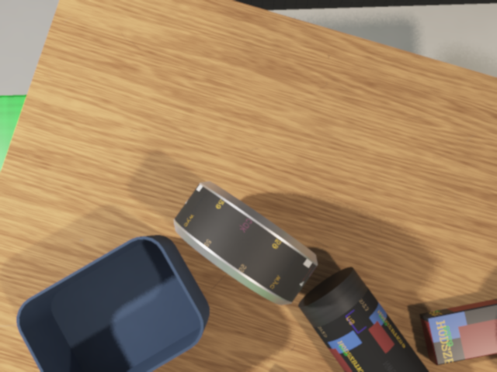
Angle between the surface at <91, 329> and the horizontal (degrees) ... 0°
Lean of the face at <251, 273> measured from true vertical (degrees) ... 77°
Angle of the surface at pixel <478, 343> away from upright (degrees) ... 90°
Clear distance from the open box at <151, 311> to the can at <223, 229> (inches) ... 0.5 in
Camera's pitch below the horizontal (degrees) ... 85°
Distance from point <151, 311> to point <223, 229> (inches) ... 4.4 in
